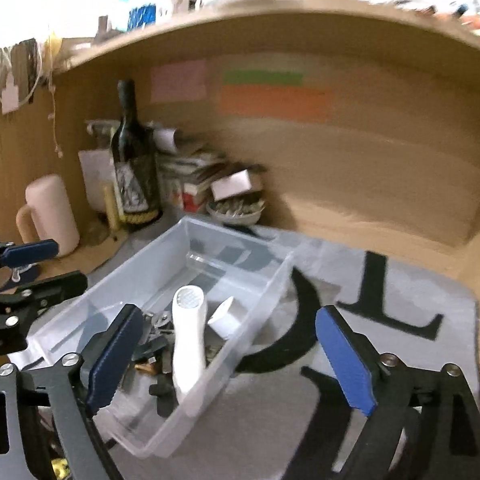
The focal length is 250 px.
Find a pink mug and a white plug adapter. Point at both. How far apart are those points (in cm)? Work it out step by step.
Pink mug: pixel (51, 215), depth ~ 37.2 cm
White plug adapter: pixel (225, 318), depth ~ 25.2 cm
Difference in the image plane ~ 34.5 cm
Depth difference = 37.2 - 25.2 = 12.0 cm
Straight-line distance = sqrt(difference in the image plane**2 + depth difference**2) = sqrt(34.5**2 + 12.0**2) = 36.5 cm
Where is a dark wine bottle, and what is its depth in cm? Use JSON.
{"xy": [132, 158], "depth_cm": 36.2}
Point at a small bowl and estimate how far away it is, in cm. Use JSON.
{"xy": [235, 211], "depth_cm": 43.6}
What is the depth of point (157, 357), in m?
0.233
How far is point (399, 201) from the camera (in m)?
0.366
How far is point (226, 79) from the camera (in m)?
0.402
